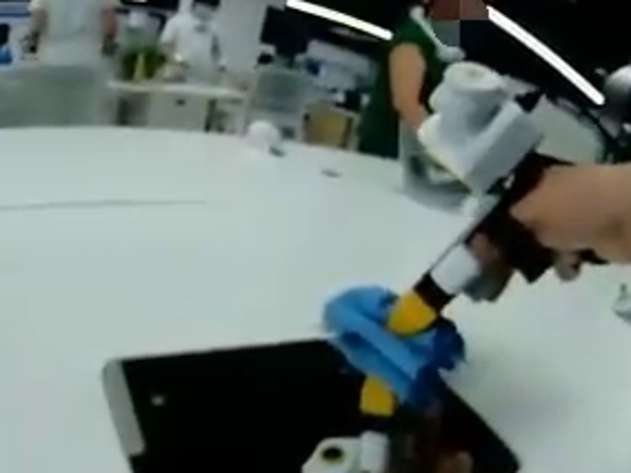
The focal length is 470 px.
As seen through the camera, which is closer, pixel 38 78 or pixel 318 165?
pixel 318 165

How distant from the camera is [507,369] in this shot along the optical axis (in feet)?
1.295

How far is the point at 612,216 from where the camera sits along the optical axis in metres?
0.255

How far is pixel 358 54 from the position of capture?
195.07 inches

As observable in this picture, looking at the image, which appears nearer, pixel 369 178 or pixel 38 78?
pixel 369 178

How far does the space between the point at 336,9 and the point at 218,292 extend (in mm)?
5099

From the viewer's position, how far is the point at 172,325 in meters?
0.315

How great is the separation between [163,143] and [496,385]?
84.8 cm

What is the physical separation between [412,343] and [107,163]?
601 millimetres

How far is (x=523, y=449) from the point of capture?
0.945ft

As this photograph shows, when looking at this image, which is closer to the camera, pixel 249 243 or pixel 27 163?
pixel 249 243

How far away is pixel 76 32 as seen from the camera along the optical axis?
2133mm

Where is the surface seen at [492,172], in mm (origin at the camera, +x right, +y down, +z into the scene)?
(113, -45, 287)

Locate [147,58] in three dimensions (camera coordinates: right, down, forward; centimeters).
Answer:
(-116.2, -138.3, 319.9)

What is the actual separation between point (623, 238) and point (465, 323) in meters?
0.232

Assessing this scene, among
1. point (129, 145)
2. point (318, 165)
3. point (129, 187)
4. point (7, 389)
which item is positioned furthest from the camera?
point (318, 165)

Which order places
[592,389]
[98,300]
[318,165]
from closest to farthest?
[98,300], [592,389], [318,165]

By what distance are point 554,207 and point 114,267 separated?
13.45 inches

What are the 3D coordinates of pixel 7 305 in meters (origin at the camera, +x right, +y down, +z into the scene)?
(-0.219, 0.040, 0.285)

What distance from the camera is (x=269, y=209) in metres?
0.649

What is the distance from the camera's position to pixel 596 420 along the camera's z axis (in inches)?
14.06

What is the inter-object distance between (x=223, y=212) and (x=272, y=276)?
7.31 inches

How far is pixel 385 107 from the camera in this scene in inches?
67.65
